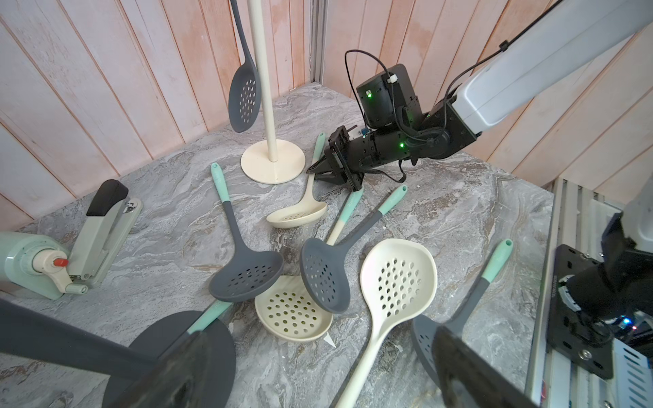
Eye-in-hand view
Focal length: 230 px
how much do we shift the wrist sideways to center the fingers on the cream skimmer located at (296, 216)
Give it in cm.
Answer:
4.3 cm to the left
Give me the depth of the cream skimmer located at (296, 216). Give it in cm.
Answer:
41.1 cm
